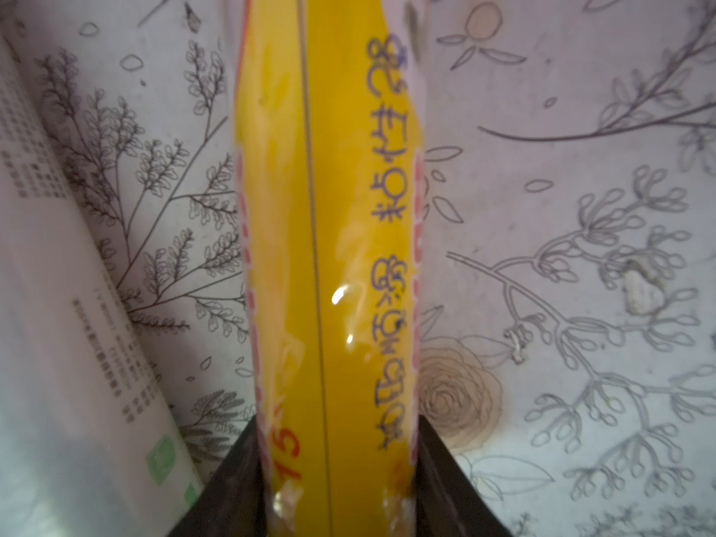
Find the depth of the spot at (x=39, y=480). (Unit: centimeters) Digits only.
6.7
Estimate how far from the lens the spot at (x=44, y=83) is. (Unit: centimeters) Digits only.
8.5
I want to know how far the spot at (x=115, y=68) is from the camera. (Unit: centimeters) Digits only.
8.4
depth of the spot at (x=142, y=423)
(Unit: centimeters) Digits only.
8.5
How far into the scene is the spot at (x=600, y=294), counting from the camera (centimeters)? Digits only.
9.4
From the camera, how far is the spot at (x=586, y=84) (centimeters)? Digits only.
8.2
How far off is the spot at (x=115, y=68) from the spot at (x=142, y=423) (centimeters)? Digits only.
10.0
